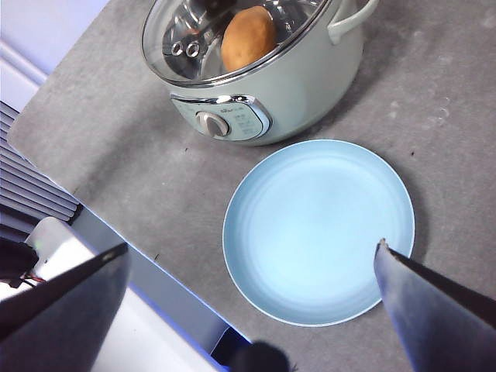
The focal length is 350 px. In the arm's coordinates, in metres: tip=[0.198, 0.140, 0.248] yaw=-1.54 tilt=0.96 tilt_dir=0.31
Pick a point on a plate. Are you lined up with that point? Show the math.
Plate: at (318, 194)
Going straight down, the gripper lands at: (344, 336)
Offset right in the picture ≈ -0.008 m
Offset up in the picture ≈ 0.145 m
Picture right, in the arm's axes = (cos(yaw), sin(yaw)) = (cos(-1.54), sin(-1.54)) = (0.031, -1.000)
Picture up, in the arm's axes = (-sin(yaw), cos(yaw)) = (1.000, 0.031)
Move = offset right · picture right + offset up · picture up = -0.008 · (0.031, -1.000) + 0.145 · (1.000, 0.031) = (0.145, 0.012) m
Target = tip + move = (0.198, 0.140) + (0.145, 0.012) = (0.343, 0.152) m
Length of the move = √(0.145² + 0.012²) = 0.145 m
Lined up (within 0.02 m)? 0.145 ≥ 0.02, so no
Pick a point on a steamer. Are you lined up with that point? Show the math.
Steamer: at (294, 101)
Going straight down, the gripper lands at: (344, 336)
Offset right in the picture ≈ -0.011 m
Offset up in the picture ≈ 0.219 m
Picture right, in the arm's axes = (cos(yaw), sin(yaw)) = (cos(-1.54), sin(-1.54)) = (0.031, -1.000)
Picture up, in the arm's axes = (-sin(yaw), cos(yaw)) = (1.000, 0.031)
Move = offset right · picture right + offset up · picture up = -0.011 · (0.031, -1.000) + 0.219 · (1.000, 0.031) = (0.219, 0.018) m
Target = tip + move = (0.198, 0.140) + (0.219, 0.018) = (0.417, 0.158) m
Length of the move = √(0.219² + 0.018²) = 0.220 m
Lined up (within 0.02 m)? 0.220 ≥ 0.02, so no
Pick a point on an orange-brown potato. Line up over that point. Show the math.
Orange-brown potato: at (249, 36)
Going straight down, the gripper lands at: (344, 336)
Offset right in the picture ≈ -0.054 m
Offset up in the picture ≈ 0.308 m
Picture right, in the arm's axes = (cos(yaw), sin(yaw)) = (cos(-1.54), sin(-1.54)) = (0.031, -1.000)
Picture up, in the arm's axes = (-sin(yaw), cos(yaw)) = (1.000, 0.031)
Move = offset right · picture right + offset up · picture up = -0.054 · (0.031, -1.000) + 0.308 · (1.000, 0.031) = (0.306, 0.064) m
Target = tip + move = (0.198, 0.140) + (0.306, 0.064) = (0.504, 0.204) m
Length of the move = √(0.306² + 0.064²) = 0.313 m
Lined up already (within 0.02 m)? 0.313 ≥ 0.02, so no
